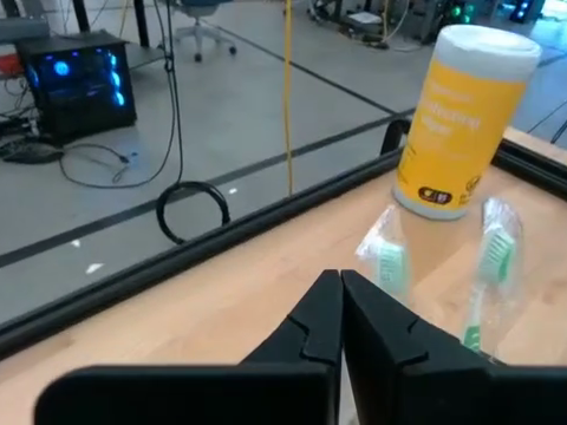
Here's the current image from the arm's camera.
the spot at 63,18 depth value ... 2.44 m
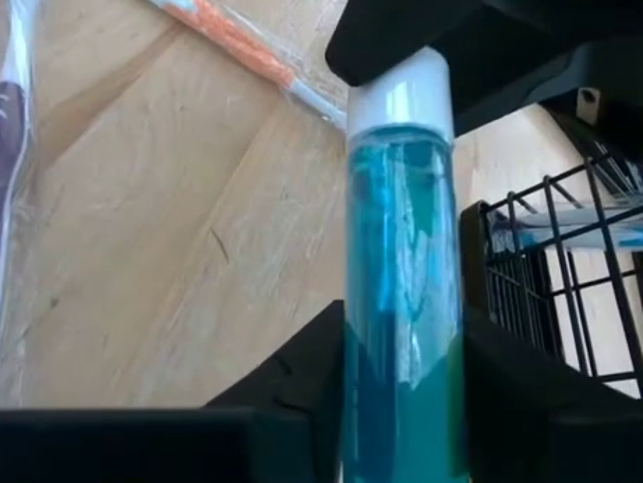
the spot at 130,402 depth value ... 0.13 m
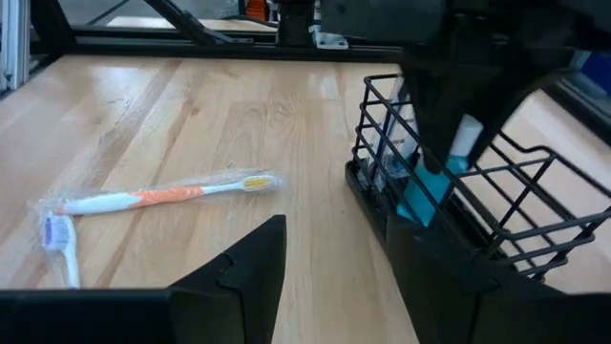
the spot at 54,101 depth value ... 0.38 m
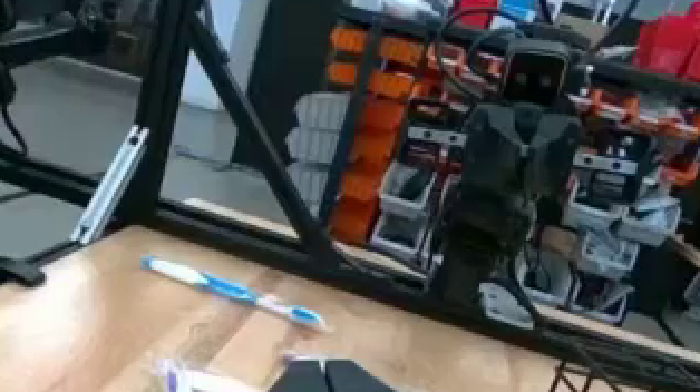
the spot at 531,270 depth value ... 2.41 m
